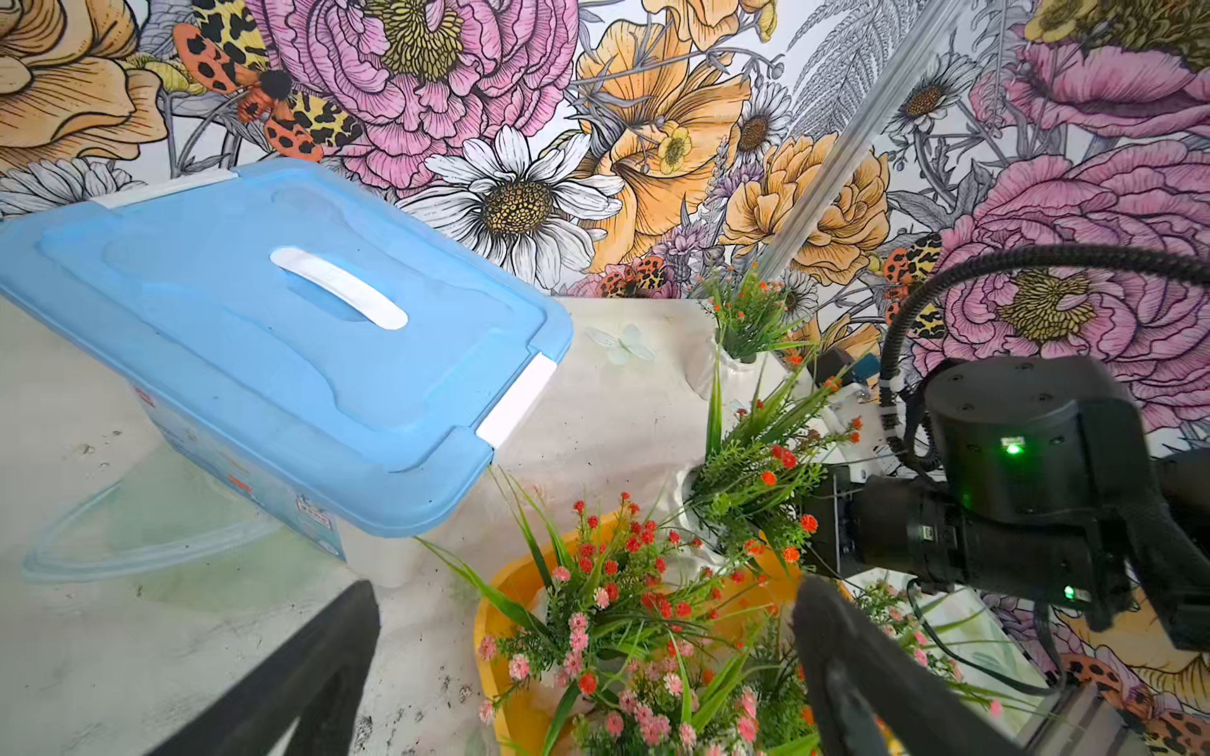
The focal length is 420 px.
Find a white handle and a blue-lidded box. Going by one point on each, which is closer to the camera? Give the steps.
White handle: at (296, 261), depth ~ 32.2 cm
Blue-lidded box: at (334, 355), depth ~ 28.1 cm
Comparison: 28.1 < 32.2
Closer to the camera: blue-lidded box
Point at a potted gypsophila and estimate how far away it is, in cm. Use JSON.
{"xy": [745, 303], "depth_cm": 62.1}
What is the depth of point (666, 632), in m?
0.24
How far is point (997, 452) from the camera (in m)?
0.20
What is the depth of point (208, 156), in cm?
44.1
